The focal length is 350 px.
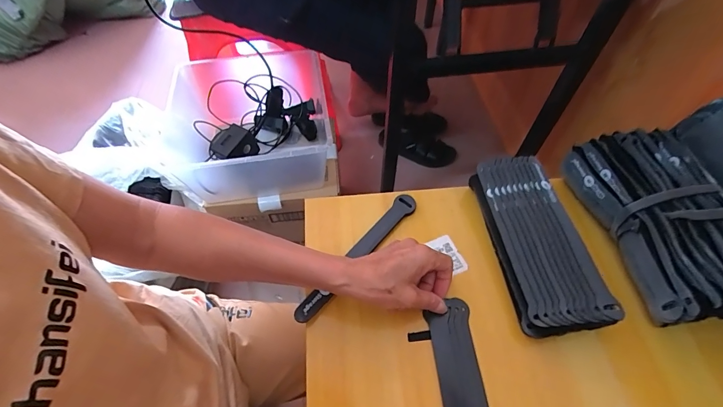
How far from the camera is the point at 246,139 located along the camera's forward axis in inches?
28.83

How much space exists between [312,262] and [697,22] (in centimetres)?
71.1

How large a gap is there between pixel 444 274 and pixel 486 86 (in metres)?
0.951

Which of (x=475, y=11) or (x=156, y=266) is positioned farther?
(x=475, y=11)

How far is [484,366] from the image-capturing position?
1.139 feet

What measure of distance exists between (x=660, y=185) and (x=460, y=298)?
0.807 ft

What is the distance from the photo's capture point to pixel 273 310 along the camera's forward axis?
474mm

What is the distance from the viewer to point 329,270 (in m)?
0.325

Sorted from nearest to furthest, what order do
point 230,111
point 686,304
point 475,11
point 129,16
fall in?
point 686,304, point 230,111, point 475,11, point 129,16

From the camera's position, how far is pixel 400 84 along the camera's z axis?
3.274 feet

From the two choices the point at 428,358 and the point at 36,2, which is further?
the point at 36,2

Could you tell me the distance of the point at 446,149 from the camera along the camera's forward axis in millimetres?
1156

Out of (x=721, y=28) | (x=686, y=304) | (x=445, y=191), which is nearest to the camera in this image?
(x=686, y=304)

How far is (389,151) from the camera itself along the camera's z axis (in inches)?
47.66

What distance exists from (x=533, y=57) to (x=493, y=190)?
1.101 feet

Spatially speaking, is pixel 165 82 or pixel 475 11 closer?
pixel 475 11

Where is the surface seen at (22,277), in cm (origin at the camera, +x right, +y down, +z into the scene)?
(-18.4, 4.0, 18.9)

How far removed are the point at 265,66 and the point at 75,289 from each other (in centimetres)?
66.3

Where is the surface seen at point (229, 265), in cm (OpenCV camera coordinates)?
(-12.7, 6.0, 33.4)

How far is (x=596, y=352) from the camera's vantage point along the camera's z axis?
35.4 centimetres

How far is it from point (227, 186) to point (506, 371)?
56.6cm

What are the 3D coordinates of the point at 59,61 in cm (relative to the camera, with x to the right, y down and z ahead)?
(-137.4, -64.5, 158.0)

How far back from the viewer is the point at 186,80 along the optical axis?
2.430 feet
